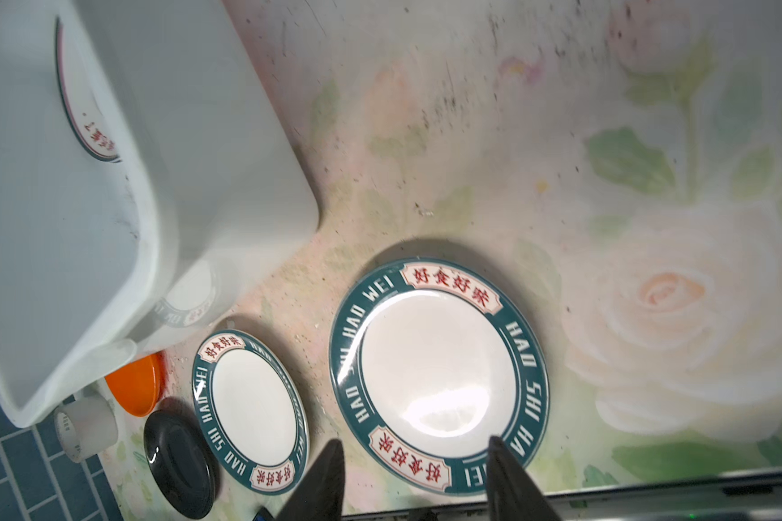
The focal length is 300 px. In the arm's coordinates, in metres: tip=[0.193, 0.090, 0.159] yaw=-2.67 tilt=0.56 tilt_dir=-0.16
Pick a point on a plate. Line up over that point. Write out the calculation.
Plate: pixel (437, 366)
Spot straight below the gripper: (492, 327)
Gap right in the image: about -0.044 m
Gap up in the image: about -0.038 m
Image right, in the arm's axes = (cos(yaw), sin(yaw)) = (cos(-2.67), sin(-2.67)) = (-0.891, -0.454)
Image up, in the arm's axes = (-sin(yaw), cos(yaw)) = (0.454, -0.891)
Move = gap right * image right + gap up * image up = -0.044 * (-0.891, -0.454) + (-0.038) * (0.454, -0.891) = (0.022, 0.054) m
New position = tip + move = (0.193, 0.090) + (0.022, 0.054) = (0.215, 0.144) m
Distance to move = sqrt(0.022^2 + 0.054^2) = 0.058 m
Lined up before the move (within 0.02 m)? 0.058 >= 0.02, so no
